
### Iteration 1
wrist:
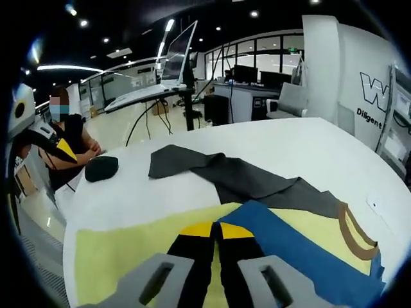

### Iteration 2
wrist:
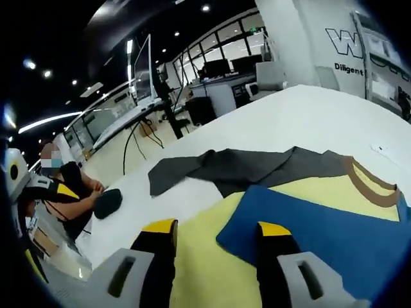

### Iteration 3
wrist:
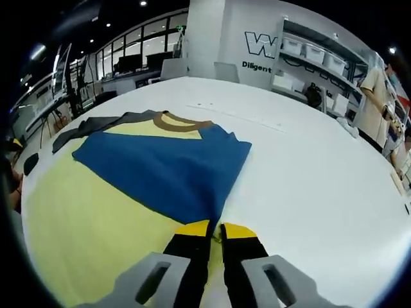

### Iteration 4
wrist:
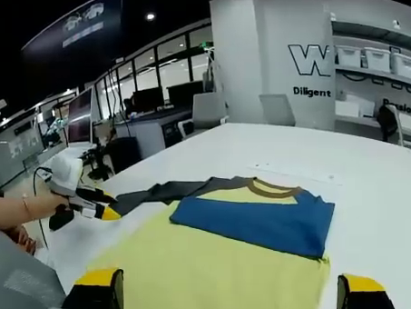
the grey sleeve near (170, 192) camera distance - 18.9 inches
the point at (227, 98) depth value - 105.6 inches
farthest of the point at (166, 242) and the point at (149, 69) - the point at (149, 69)
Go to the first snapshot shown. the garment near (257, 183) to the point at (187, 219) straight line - 4.4 inches
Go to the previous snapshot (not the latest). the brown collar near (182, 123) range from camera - 10.5 inches
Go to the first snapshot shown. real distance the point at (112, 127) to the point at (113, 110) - 142.9 inches
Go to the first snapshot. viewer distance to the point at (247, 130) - 15.8 inches
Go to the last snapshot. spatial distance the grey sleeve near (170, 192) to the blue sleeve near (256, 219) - 9.3 inches
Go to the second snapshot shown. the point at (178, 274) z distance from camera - 4.2 inches
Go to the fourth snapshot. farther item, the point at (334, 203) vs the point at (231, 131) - the point at (231, 131)
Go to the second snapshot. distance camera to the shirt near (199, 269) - 4.3 inches
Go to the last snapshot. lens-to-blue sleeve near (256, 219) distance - 13.2 inches
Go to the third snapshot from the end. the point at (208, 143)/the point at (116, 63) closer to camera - the point at (208, 143)
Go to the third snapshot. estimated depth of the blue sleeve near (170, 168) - 6.2 inches
